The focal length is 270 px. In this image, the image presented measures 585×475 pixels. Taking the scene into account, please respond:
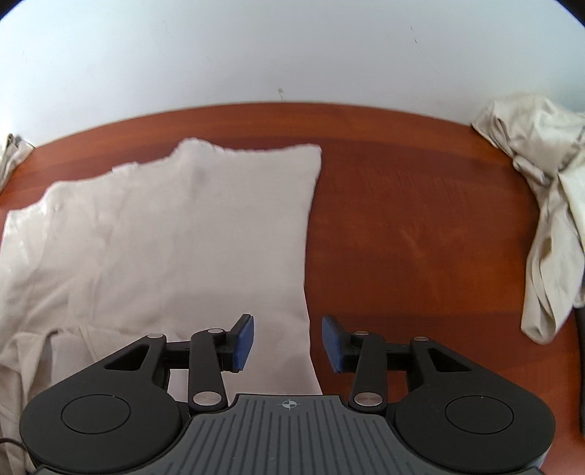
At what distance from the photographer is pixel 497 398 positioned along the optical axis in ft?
0.150

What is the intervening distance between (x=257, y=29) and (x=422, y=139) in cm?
29.8

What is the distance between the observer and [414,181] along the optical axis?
30.6 centimetres

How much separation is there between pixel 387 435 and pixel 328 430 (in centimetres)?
1.2

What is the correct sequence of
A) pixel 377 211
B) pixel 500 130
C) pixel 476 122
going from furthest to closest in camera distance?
pixel 476 122 → pixel 500 130 → pixel 377 211

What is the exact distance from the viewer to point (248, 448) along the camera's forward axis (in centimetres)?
4.1

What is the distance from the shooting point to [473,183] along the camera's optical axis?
0.999 ft

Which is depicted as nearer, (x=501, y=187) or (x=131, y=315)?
(x=131, y=315)

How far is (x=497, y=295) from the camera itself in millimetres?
224

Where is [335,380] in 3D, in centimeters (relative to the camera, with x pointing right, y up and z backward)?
(3.7, -10.2, -19.7)

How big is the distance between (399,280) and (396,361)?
0.170 meters

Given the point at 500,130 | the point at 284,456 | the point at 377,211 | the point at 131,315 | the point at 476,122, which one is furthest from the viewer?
the point at 476,122

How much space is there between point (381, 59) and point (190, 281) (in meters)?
0.405

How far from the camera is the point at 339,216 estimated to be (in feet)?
0.916

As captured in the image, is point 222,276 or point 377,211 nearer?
point 222,276

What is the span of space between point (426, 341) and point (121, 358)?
103 mm

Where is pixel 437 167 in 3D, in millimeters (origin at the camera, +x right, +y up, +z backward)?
(204, 117, -320)

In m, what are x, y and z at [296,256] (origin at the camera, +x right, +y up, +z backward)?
(0.007, -0.004, -0.249)

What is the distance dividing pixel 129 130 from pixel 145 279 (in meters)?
0.334

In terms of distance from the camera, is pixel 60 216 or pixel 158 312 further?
pixel 60 216

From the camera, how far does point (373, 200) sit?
290mm

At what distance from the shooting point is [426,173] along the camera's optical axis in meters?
0.313

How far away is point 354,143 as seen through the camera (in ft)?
1.127
